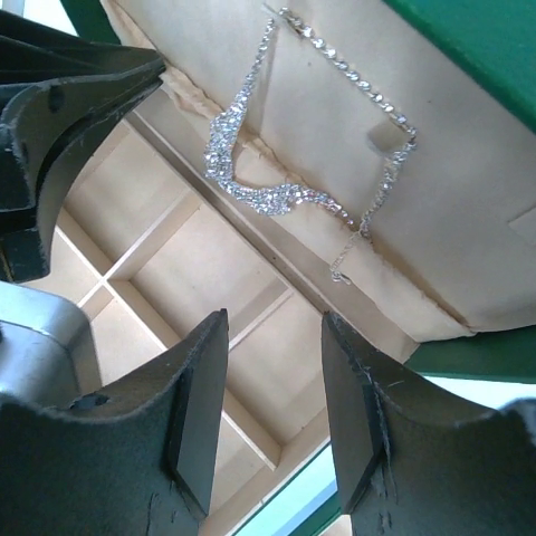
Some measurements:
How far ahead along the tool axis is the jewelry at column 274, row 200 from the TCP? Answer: 2.3 in
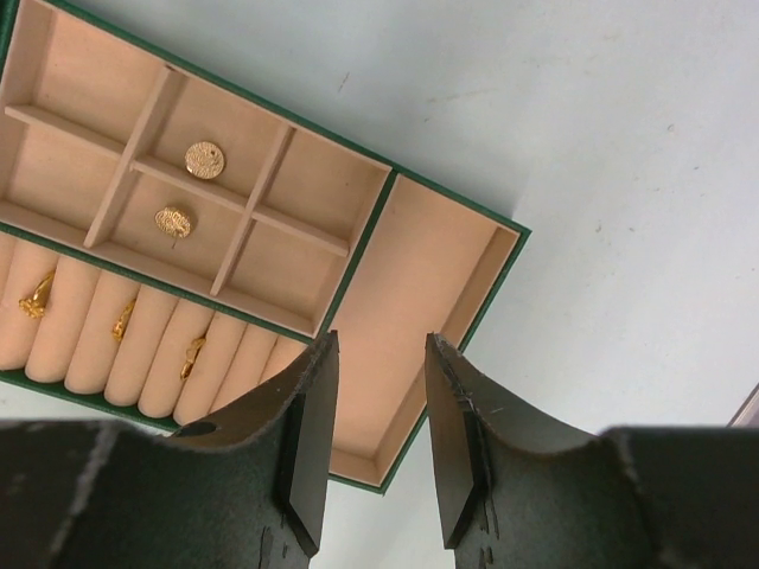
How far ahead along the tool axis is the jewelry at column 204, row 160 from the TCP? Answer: 3.2 in
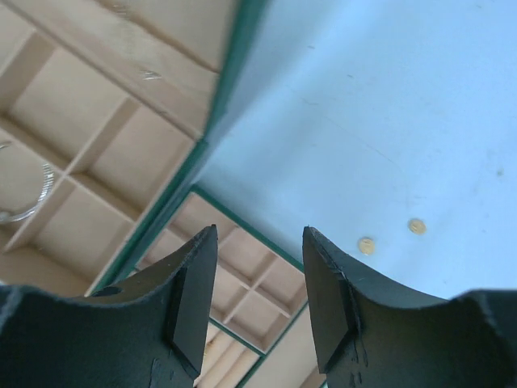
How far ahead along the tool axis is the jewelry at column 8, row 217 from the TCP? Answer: 2.9 in
